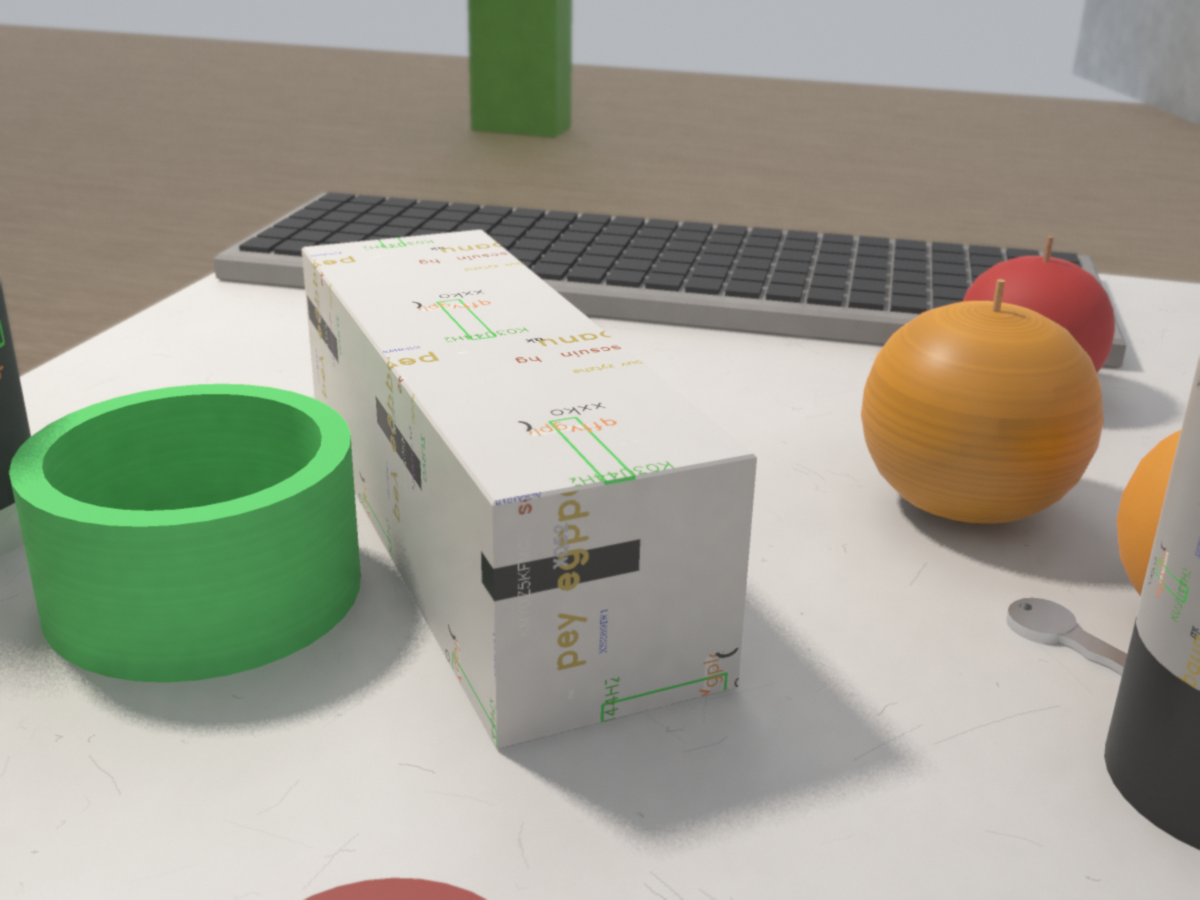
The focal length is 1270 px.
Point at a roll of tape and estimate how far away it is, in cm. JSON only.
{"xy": [195, 560], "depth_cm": 32.6}
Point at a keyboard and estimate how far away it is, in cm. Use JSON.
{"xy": [664, 265], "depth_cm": 62.4}
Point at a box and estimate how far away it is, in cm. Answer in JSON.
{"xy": [532, 484], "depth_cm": 29.5}
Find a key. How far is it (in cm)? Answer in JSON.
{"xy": [1060, 629], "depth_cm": 36.6}
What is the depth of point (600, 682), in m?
0.322
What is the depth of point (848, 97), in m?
4.533
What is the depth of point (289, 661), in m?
0.350
